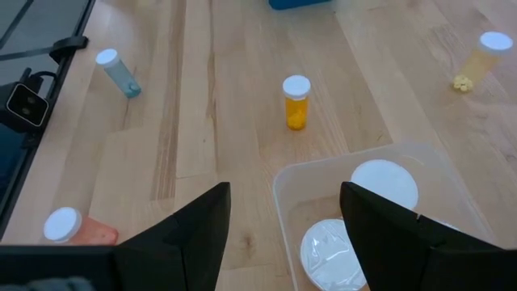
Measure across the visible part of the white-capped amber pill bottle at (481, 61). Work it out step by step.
Real size ~ 2.6 cm
Edges: (472, 53), (490, 70)
Apparent size = sqrt((490 - 472)**2 + (70 - 53)**2) = 25 px
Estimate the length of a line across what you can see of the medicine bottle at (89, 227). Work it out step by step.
Real size ~ 6.3 cm
Edges: (45, 222), (117, 231)
Apparent size = sqrt((117 - 45)**2 + (231 - 222)**2) = 73 px
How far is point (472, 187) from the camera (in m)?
0.24
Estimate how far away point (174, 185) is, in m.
0.28
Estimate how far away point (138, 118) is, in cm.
32.9
